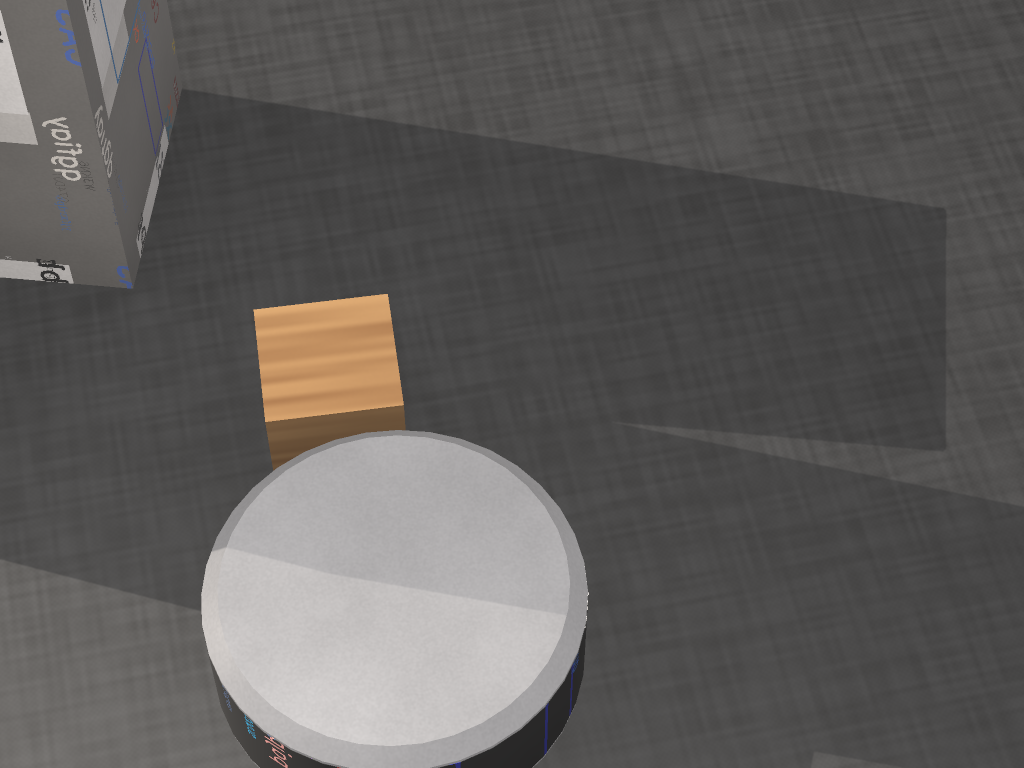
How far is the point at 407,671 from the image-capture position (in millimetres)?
492

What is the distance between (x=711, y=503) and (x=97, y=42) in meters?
0.18

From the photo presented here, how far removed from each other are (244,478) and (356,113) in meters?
0.12

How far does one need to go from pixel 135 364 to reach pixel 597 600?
5.22 inches

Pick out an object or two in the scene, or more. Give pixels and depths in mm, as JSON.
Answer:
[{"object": "can", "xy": [396, 609], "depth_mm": 500}]

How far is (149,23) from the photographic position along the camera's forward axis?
582 millimetres

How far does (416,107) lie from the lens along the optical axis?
0.62 metres

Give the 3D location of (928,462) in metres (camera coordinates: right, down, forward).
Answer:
(0.102, 0.019, 0.562)

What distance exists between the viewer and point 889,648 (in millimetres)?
534

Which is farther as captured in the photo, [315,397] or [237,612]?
[315,397]

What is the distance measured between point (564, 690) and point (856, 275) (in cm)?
15.4

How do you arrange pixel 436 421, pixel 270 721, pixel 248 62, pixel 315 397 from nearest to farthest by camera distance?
pixel 270 721, pixel 315 397, pixel 436 421, pixel 248 62

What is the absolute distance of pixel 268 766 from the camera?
0.51 m

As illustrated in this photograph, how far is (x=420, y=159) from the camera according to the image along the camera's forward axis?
615 mm

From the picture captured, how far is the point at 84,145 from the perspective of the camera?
54.3 centimetres

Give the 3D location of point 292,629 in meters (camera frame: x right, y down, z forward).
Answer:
(-0.047, 0.053, 0.497)

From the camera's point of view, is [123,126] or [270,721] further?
[123,126]

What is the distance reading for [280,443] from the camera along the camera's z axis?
0.54m
